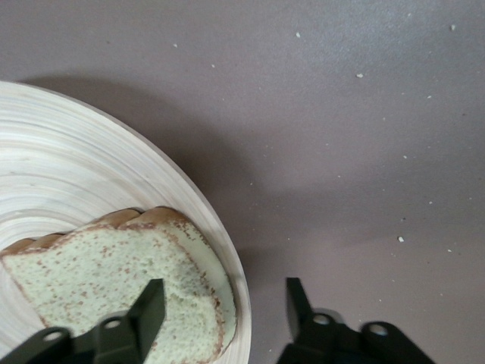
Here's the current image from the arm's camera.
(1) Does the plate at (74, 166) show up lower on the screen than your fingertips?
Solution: No.
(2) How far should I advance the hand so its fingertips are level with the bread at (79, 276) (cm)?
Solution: About 3.1 centimeters, forward only.
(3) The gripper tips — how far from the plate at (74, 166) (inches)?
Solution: Distance is 4.9 inches.
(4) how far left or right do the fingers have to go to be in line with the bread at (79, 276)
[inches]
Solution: Roughly 3.9 inches left for the bread at (79, 276).
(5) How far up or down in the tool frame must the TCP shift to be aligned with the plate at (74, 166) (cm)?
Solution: It's 6.7 centimeters up.
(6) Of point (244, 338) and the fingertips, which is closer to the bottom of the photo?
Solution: Point (244, 338) is nearer the bottom of the photo than the fingertips.
